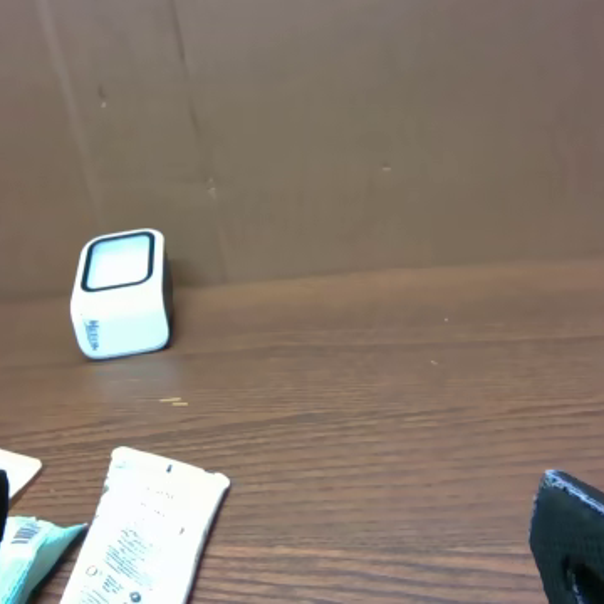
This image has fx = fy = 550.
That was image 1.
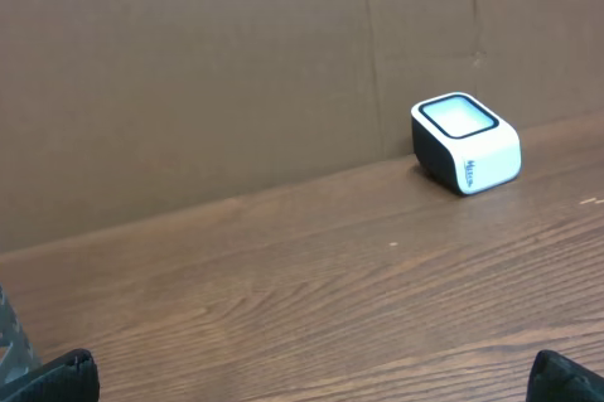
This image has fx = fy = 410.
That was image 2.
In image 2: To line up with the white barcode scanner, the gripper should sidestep right.
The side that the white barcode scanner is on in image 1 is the left.
